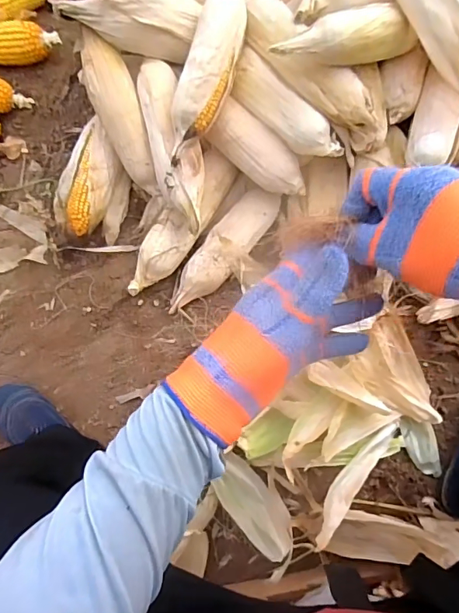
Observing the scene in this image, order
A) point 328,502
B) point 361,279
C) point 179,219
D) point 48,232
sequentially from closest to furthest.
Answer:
point 361,279, point 328,502, point 179,219, point 48,232

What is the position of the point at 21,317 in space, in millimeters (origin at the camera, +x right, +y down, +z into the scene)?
(-348, 21, 775)

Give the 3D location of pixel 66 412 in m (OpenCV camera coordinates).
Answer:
(-0.266, 0.174, 0.739)

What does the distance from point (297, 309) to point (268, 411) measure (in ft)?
1.381

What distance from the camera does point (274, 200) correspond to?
2.417ft

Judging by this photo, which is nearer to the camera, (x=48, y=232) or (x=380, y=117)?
(x=380, y=117)

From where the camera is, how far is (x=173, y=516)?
0.272 m

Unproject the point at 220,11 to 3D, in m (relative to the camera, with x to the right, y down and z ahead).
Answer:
(-0.011, -0.368, 0.634)

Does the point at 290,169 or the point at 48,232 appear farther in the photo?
the point at 48,232

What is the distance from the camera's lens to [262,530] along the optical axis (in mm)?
611

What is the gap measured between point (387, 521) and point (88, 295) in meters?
0.572

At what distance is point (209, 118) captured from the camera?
2.140ft

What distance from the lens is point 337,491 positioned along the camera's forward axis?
59.7 centimetres

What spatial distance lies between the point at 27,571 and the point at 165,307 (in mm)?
533

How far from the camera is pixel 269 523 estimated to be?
0.618 metres

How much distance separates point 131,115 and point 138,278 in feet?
0.749

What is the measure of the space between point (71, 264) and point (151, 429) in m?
0.580

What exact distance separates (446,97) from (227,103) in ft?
0.929

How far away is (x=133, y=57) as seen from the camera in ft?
2.309

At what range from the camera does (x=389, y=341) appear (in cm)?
62.9

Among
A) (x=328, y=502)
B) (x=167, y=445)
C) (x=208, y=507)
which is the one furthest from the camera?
(x=208, y=507)

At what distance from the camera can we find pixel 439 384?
0.703 metres
